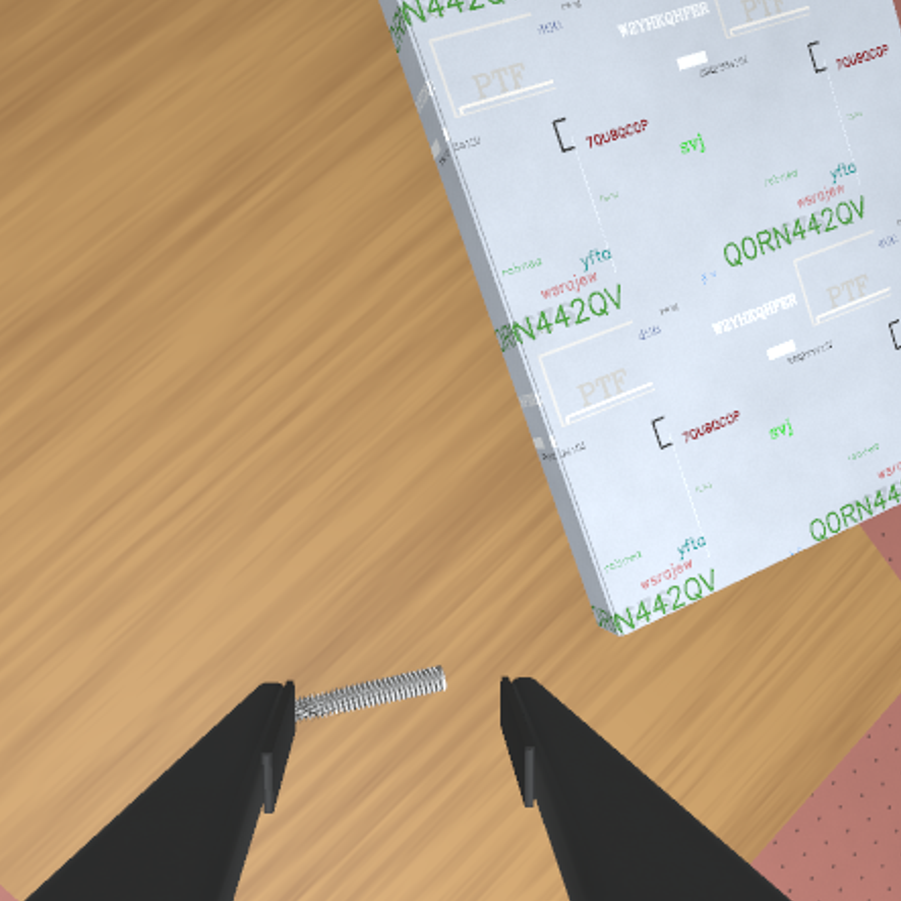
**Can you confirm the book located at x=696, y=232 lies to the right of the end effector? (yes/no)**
yes

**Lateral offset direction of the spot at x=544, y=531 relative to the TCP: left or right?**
right

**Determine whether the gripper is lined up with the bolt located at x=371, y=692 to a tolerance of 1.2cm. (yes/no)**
no

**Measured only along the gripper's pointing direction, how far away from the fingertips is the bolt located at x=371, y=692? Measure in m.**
approximately 0.051m

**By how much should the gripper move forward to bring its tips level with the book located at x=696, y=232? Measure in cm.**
approximately 8.2cm

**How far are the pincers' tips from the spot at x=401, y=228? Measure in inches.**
approximately 5.5in

